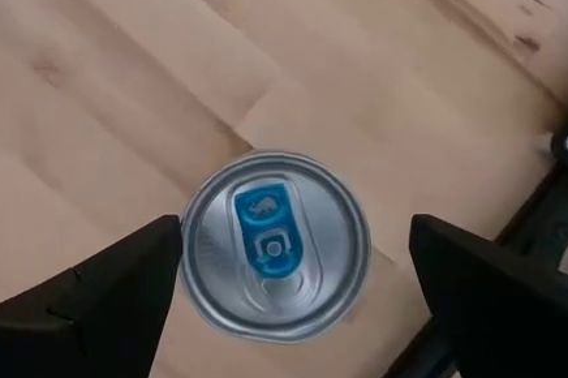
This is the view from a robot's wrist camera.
- EE-frame delta to the upright blue-tabbed can at 276,244: left: 6 millimetres; down: 3 millimetres; back: 3 millimetres
